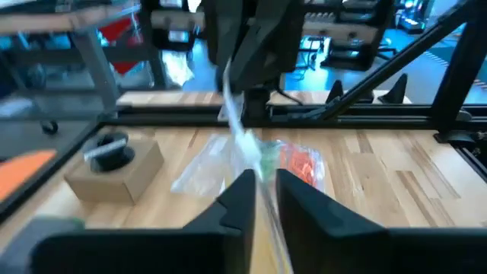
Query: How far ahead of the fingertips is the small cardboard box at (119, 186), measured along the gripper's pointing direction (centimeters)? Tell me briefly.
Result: 21.7 centimeters in the pointing direction.
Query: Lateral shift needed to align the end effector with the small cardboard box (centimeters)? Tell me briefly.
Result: I'd say 19.6 centimeters to the left.
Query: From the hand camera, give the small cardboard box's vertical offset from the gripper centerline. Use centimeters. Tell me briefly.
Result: Nudge it 13.2 centimeters down.
